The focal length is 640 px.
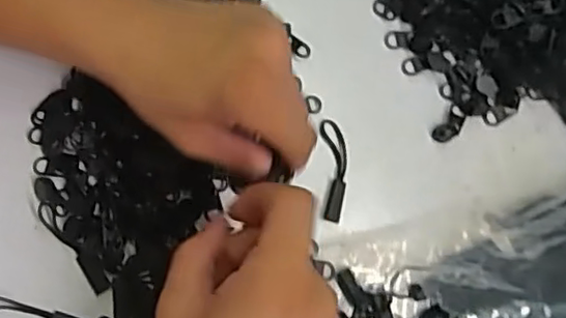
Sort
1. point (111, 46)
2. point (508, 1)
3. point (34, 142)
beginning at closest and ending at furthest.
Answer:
point (111, 46) → point (34, 142) → point (508, 1)

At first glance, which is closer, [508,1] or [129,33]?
[129,33]

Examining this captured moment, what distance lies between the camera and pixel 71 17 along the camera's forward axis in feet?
0.909

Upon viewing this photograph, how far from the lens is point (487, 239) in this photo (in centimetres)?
38.2

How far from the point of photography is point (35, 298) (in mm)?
333

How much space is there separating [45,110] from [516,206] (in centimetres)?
27.4

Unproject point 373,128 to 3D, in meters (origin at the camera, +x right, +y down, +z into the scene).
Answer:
(0.051, -0.018, 0.383)

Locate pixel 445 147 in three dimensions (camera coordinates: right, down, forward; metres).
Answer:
(0.091, -0.007, 0.388)

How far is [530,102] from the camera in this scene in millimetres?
395

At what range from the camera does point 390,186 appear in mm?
379

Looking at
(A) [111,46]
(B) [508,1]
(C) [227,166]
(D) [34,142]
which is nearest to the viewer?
(A) [111,46]

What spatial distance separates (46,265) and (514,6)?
0.297 meters

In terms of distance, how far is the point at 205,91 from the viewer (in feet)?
0.898

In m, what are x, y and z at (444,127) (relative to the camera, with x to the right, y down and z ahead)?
(0.090, -0.019, 0.385)

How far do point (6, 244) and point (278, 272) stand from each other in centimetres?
17.3

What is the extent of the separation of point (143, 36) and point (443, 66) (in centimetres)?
19.1

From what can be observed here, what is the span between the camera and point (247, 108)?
276 millimetres

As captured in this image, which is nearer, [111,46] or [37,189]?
[111,46]

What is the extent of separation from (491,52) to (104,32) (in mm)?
226

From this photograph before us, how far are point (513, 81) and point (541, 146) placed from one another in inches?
1.63

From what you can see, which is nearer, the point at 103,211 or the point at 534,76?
the point at 103,211

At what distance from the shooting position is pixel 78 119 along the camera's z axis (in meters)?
0.346

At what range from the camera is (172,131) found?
0.974 ft
